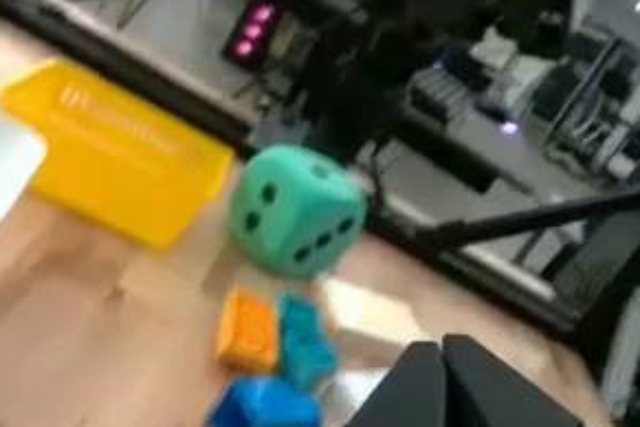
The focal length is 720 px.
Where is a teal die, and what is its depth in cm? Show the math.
Location: (298, 199)
Edge pixels: (246, 168), (342, 252)
Apparent size = sqrt((342 - 246)^2 + (252 - 168)^2) = 128 px
Actual size: about 10.4 cm
Depth = focal length * actual size / apparent size = 720 * 10.4 / 128 = 58.5 cm
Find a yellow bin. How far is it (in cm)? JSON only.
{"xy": [135, 168], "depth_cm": 46.7}
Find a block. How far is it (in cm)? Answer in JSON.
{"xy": [262, 414], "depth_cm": 36.5}
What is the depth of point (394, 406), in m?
0.081
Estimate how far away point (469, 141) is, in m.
1.223
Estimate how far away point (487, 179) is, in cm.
119.8
